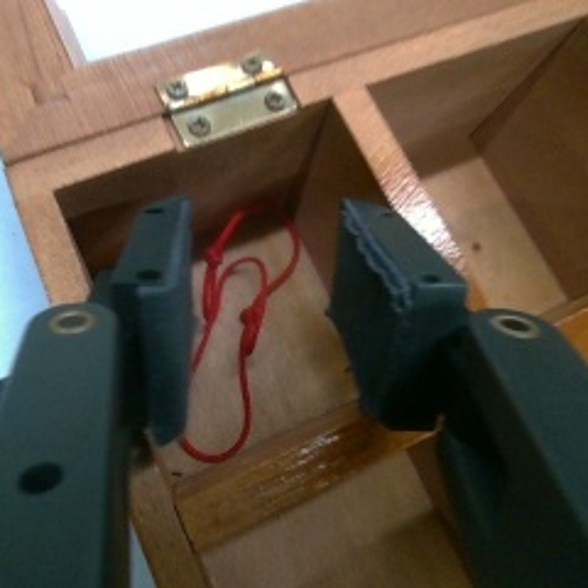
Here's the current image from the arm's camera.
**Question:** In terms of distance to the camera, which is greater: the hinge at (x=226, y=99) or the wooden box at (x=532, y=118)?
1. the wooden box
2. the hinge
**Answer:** 1

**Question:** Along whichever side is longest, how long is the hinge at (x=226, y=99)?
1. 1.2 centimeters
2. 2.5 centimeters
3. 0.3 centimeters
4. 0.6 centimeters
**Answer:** 2

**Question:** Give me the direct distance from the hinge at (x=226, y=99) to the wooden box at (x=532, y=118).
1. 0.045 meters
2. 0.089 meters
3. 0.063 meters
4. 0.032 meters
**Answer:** 2

